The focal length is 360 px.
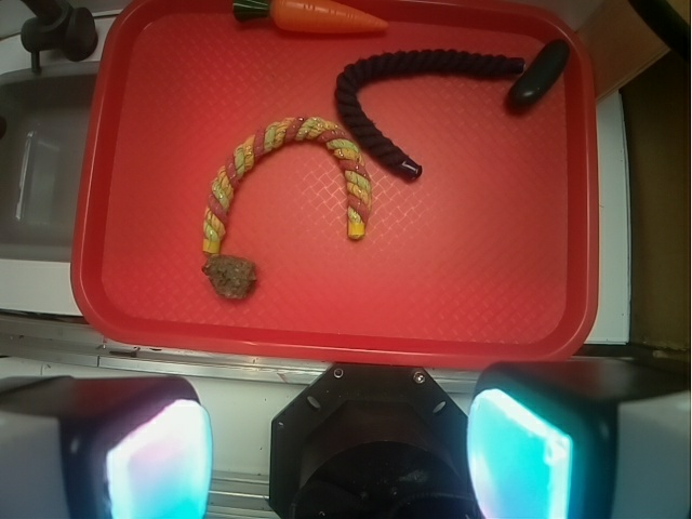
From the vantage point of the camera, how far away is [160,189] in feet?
0.944

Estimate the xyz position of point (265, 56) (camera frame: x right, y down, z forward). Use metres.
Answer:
(-0.053, -0.175, 0.293)

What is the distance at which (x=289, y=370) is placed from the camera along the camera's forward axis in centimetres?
27.2

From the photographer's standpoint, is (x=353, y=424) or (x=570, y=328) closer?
(x=353, y=424)

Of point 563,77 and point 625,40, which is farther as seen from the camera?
point 563,77

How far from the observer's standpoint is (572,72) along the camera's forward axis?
10.94 inches

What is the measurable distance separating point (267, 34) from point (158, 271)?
220 mm

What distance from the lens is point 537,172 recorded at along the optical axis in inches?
11.02

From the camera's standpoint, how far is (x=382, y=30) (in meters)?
0.291

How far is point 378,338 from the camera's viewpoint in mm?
272

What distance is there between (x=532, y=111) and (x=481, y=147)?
5.6 centimetres

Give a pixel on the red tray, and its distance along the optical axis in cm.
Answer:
(486, 281), 27.4 cm

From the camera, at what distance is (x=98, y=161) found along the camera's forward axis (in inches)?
11.10

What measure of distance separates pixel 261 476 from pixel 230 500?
0.103 feet

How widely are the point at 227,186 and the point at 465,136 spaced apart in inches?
7.57

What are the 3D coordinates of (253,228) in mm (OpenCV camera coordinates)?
(-59, -28, 280)

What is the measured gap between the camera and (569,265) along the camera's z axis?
27.4 cm

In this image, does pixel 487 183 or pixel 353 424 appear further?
pixel 487 183
